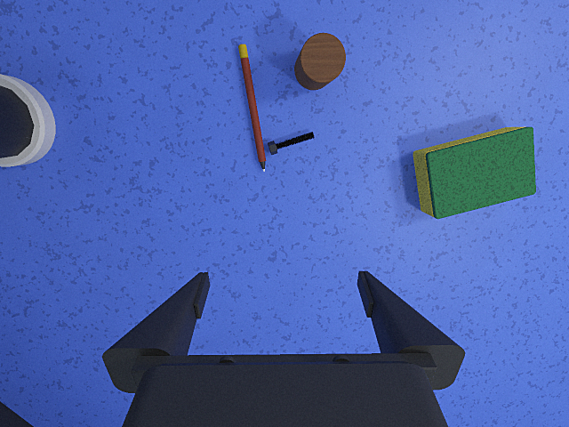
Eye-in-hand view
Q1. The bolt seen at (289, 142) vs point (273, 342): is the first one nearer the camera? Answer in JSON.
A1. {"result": true}

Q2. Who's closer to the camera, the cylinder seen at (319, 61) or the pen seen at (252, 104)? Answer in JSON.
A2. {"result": "cylinder"}

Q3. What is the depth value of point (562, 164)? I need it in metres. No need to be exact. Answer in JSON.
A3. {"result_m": 0.38}

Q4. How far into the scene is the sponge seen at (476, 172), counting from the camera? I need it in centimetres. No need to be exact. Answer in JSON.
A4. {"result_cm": 34}

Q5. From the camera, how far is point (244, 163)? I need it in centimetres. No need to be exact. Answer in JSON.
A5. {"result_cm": 36}

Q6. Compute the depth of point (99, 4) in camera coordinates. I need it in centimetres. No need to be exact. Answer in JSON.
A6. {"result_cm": 31}

